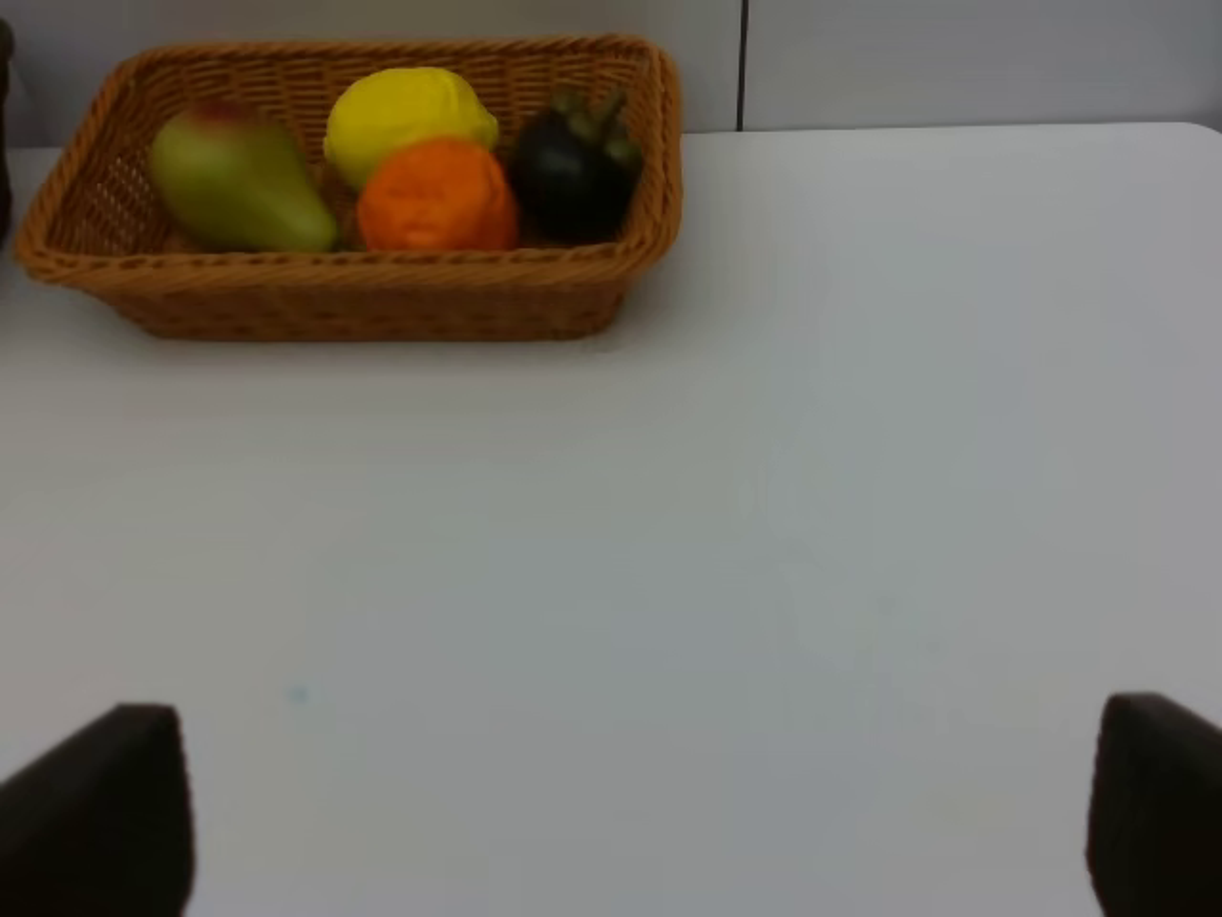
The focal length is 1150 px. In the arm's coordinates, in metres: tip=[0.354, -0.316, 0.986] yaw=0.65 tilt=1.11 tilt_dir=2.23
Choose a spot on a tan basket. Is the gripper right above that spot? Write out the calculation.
Tan basket: pixel (363, 297)
Spot straight below the gripper: below the image
Offset right in the image: about -0.115 m
Offset up in the image: about 0.339 m
Image right, in the arm's axes = (cos(yaw), sin(yaw)) = (cos(0.65), sin(0.65)) = (0.796, 0.605)
Image up, in the arm's axes = (-sin(yaw), cos(yaw)) = (-0.605, 0.796)
Move = offset right * image right + offset up * image up = -0.115 * (0.796, 0.605) + 0.339 * (-0.605, 0.796) = (-0.297, 0.200) m
New position = tip + move = (0.354, -0.316) + (-0.297, 0.200) = (0.057, -0.116) m
Distance to move = sqrt((-0.297)^2 + 0.200^2) = 0.358 m
Lined up (within 0.02 m)? 0.358 >= 0.02, so no
